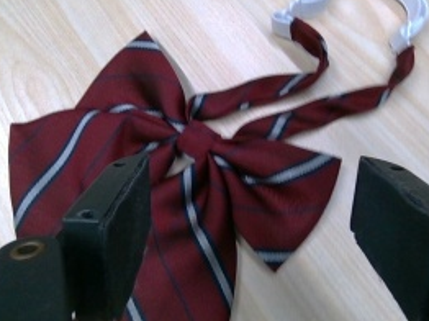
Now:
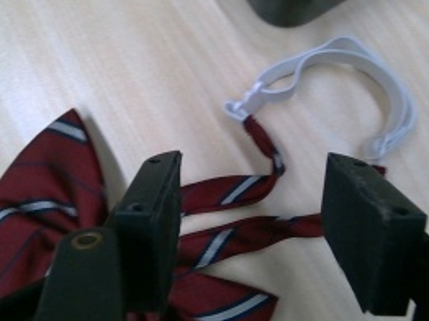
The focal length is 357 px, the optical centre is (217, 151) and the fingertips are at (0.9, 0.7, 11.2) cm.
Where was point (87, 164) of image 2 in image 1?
[160, 76]
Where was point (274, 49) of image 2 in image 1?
out of view
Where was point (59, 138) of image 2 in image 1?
[133, 57]
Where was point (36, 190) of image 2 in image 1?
[118, 98]
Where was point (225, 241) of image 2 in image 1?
[287, 121]
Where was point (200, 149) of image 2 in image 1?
[253, 59]
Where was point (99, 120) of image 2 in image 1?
[164, 43]
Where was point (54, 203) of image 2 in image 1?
[135, 106]
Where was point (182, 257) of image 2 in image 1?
[252, 136]
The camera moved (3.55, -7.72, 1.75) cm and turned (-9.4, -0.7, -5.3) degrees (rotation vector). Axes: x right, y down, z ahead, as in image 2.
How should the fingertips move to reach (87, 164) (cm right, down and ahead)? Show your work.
Same point in image 1: (160, 76)
Lens distortion: small
Corrected for the turn = (160, 76) rotated by (9.4, 0.7, 5.3) degrees = (172, 7)
Disparity in y = 7 - 164 = -157 px
Pixels from centre = 7 - 151 = -144 px
Depth = (focal length · move down - pixels from centre · move ahead) / disparity = (357 · (-7.72) - (-144) · 1.75) / (-157) = (-2756.04 - (-252)) / (-157) = -2504.04 / (-157) = 15.9 cm
Right of the camera = (x - centre x) · depth / focal length = (87 - 217) · 15.9 / 357 = -5.8 cm
Down from the camera = (y - centre y) · depth / focal length = (164 - 151) · 15.9 / 357 = 0.6 cm
Offset = (right, down, depth) - fingertips = (-5.8, 0.6, 15.9) - (0.9, 0.7, 11.2) = (-6.7, -0.1, 4.7) cm
Would the fingertips close on that exact spot? no
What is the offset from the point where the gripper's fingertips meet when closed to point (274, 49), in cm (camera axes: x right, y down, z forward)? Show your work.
Same point in image 1: out of view, so can't triangulate
Depth by eye ≈ 16.8 cm
Right of the camera = (x - centre x) · depth / focal length = (274 - 217) · 16.8 / 357 = 2.7 cm
Down from the camera = (y - centre y) · depth / focal length = (49 - 151) · 16.8 / 357 = -4.8 cm
Offset = (right, down, depth) - fingertips = (2.7, -4.8, 16.8) - (0.9, 0.7, 11.2) = (1.8, -5.5, 5.6) cm
Would the fingertips close on that exact spot? no
